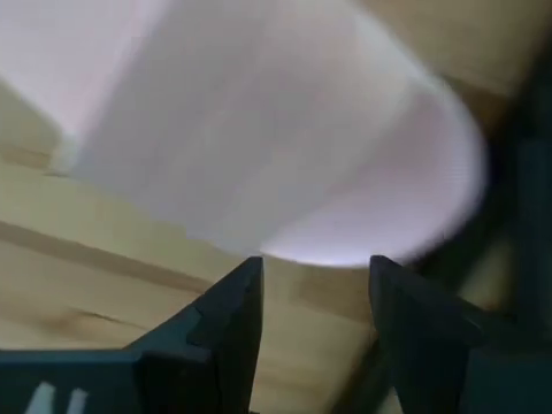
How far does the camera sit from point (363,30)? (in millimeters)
It's 139 millimeters away.
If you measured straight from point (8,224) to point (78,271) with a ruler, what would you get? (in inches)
roughly 1.6 inches
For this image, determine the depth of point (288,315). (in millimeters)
Roughly 202 millimeters from the viewpoint.
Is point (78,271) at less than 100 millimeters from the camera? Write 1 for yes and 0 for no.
0
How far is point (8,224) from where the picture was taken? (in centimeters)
18.6 centimeters.
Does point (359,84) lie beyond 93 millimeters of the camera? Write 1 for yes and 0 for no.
1
